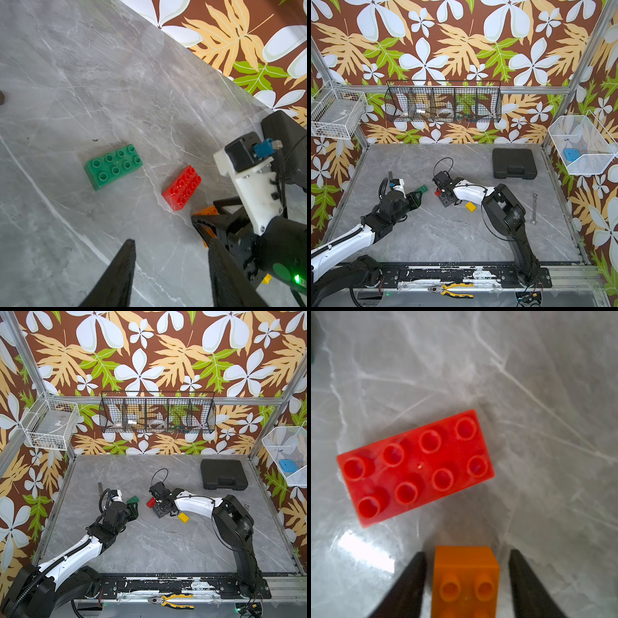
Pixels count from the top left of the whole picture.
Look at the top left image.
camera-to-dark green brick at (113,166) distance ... 8 inches.
